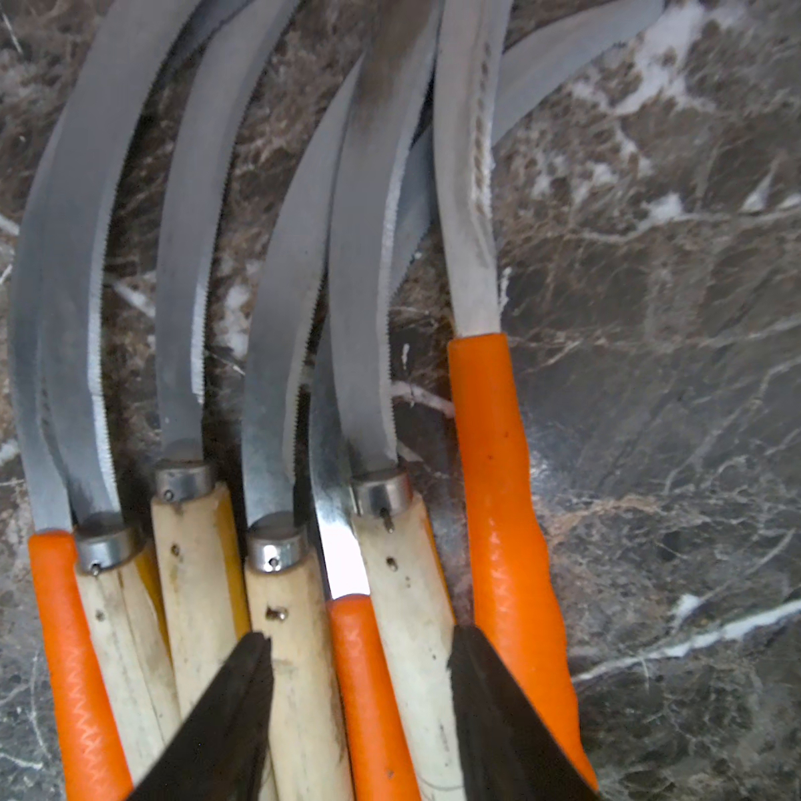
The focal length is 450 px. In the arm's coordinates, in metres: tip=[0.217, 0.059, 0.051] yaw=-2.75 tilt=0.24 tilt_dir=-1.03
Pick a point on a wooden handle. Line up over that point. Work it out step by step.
Wooden handle: pixel (406, 577)
Where the gripper would land: (368, 581)
Gap right in the image: about 0.010 m
Gap up in the image: about 0.002 m
Image right, in the arm's axes = (cos(yaw), sin(yaw)) = (cos(-2.75), sin(-2.75)) = (-0.924, -0.382)
Image up, in the arm's axes = (-sin(yaw), cos(yaw)) = (0.382, -0.924)
Move = gap right * image right + gap up * image up = 0.010 * (-0.924, -0.382) + 0.002 * (0.382, -0.924) = (-0.008, -0.006) m
Target = tip + move = (0.217, 0.059) + (-0.008, -0.006) = (0.209, 0.053) m
Length of the move = sqrt((-0.008)^2 + (-0.006)^2) = 0.010 m
Lined up before moving (within 0.02 m)? 0.010 < 0.02, so yes
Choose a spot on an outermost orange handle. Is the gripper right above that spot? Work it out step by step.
Outermost orange handle: pixel (517, 605)
Where the gripper would land: (368, 581)
Gap right in the image: about 0.041 m
Gap up in the image: about -0.008 m
Image right, in the arm's axes = (cos(yaw), sin(yaw)) = (cos(-2.75), sin(-2.75)) = (-0.924, -0.382)
Image up, in the arm's axes = (-sin(yaw), cos(yaw)) = (0.382, -0.924)
Move = gap right * image right + gap up * image up = 0.041 * (-0.924, -0.382) + (-0.008) * (0.382, -0.924) = (-0.041, -0.008) m
Target = tip + move = (0.217, 0.059) + (-0.041, -0.008) = (0.176, 0.051) m
Length of the move = sqrt((-0.041)^2 + (-0.008)^2) = 0.042 m
Lined up (within 0.02 m)? 0.042 >= 0.02, so no
